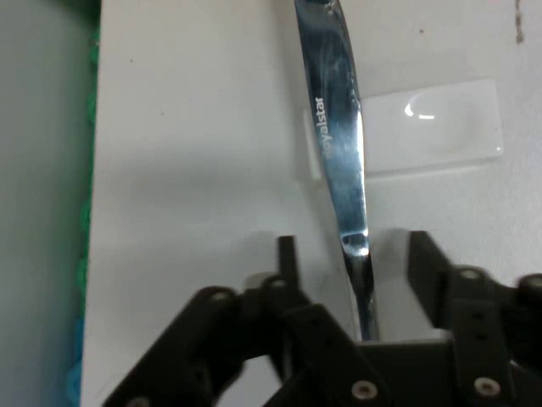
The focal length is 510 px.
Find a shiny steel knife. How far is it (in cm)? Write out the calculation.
Location: (339, 136)
Edges: (323, 171), (364, 165)
Apparent size = √((364 − 323)² + (171 − 165)²) = 41 px
Physical size ≈ 1.6 cm
Depth = focal length × physical size ÷ apparent size = 510 × 1.6 ÷ 41 = 19.9 cm
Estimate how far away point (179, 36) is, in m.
0.235
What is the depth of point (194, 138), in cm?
23.3
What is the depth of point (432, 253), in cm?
16.9
